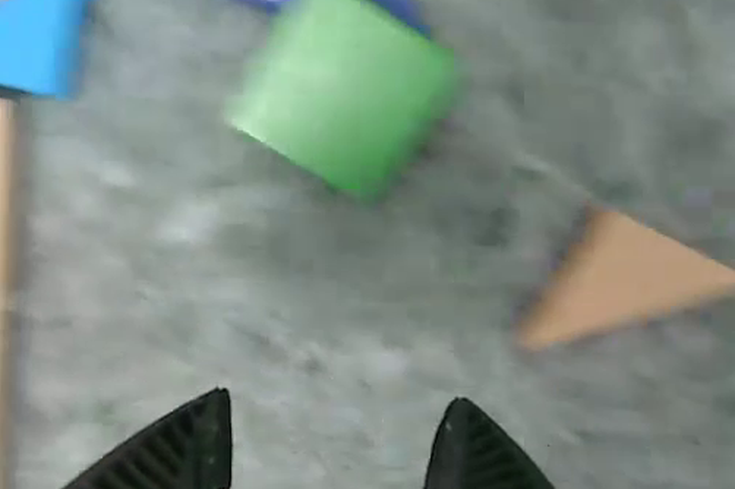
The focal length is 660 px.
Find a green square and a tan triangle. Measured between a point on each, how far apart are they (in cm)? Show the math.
Green square: at (349, 78), depth ≈ 13.5 cm
Tan triangle: at (617, 275), depth ≈ 14.0 cm
Gap in the image plane ≈ 7.0 cm
Depth gap = 14.0 − 13.5 = 0.5 cm
Straight-line distance = √(gap in the image plane² + depth gap²) = √(7.0² + 0.5²) = 7.0 cm
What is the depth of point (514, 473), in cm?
10.3
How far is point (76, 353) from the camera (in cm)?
16.5
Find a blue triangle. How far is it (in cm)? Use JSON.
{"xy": [16, 28], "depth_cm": 14.5}
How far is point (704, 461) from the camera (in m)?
0.16
